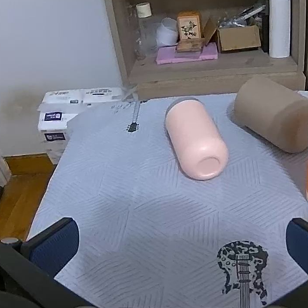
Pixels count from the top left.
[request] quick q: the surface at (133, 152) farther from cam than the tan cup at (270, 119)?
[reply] yep
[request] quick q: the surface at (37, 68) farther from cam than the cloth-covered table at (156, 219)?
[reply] yep
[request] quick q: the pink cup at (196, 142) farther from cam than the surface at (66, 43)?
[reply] nope
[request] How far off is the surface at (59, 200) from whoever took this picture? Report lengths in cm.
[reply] About 41 centimetres.
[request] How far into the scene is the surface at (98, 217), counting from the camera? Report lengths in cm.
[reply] It's about 38 centimetres away.
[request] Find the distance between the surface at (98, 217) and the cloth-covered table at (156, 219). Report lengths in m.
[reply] It comes to 0.07 metres.
